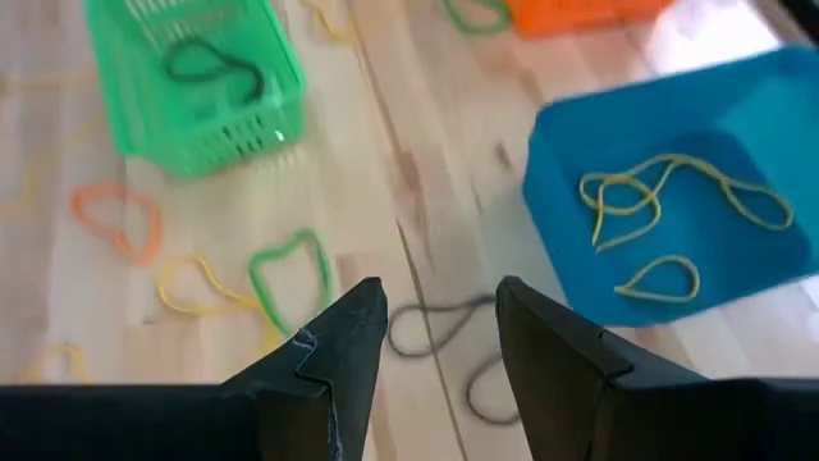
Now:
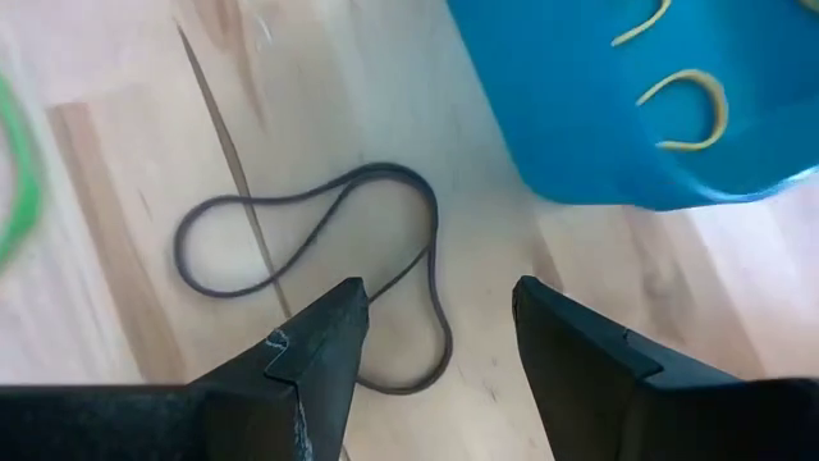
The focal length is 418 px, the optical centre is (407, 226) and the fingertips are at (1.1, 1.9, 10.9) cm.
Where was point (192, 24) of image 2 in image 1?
[404, 222]
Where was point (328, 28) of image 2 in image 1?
[470, 225]
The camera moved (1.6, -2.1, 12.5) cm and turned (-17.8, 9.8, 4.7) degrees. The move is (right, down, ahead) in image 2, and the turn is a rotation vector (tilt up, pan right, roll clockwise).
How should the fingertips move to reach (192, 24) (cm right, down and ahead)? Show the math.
In image 1: (404, 222)
Lens distortion: small
Corrected for the turn = (404, 222) rotated by (17.8, -9.8, -4.7) degrees = (323, 89)
Shift in x = 323 - 192 = 131 px
Pixels from centre = 323 - 407 = -84 px
Depth = (focal length × move right - pixels from centre × move ahead) / shift = (418 × 1.6 - (-84) × 12.5) / 131 = (668.8 - (-1050)) / 131 = 1718.8 / 131 = 13.1 cm
Right of the camera = (x - centre x) × depth / focal length = (192 - 407) × 13.1 / 418 = -6.7 cm
Down from the camera = (y - centre y) × depth / focal length = (24 - 226) × 13.1 / 418 = -6.3 cm
Offset = (right, down, depth) - fingertips = (-6.7, -6.3, 13.1) - (1.1, 1.9, 10.9) = (-7.8, -8.2, 2.2) cm
Is that point where the fingertips would close? no
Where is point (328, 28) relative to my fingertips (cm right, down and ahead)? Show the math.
In image 1: (470, 225)
Lens distortion: small
Corrected for the turn = (470, 225) rotated by (17.8, -9.8, -4.7) degrees = (393, 89)
Shift in x = 393 - 328 = 65 px
Pixels from centre = 393 - 407 = -14 px
Depth = (focal length × move right - pixels from centre × move ahead) / shift = (418 × 1.6 - (-14) × 12.5) / 65 = (668.8 - (-175)) / 65 = 843.8 / 65 = 13.0 cm
Right of the camera = (x - centre x) × depth / focal length = (328 - 407) × 13.0 / 418 = -2.5 cm
Down from the camera = (y - centre y) × depth / focal length = (28 - 226) × 13.0 / 418 = -6.2 cm
Offset = (right, down, depth) - fingertips = (-2.5, -6.2, 13.0) - (1.1, 1.9, 10.9) = (-3.6, -8.1, 2.1) cm
Is that point where the fingertips would close? no
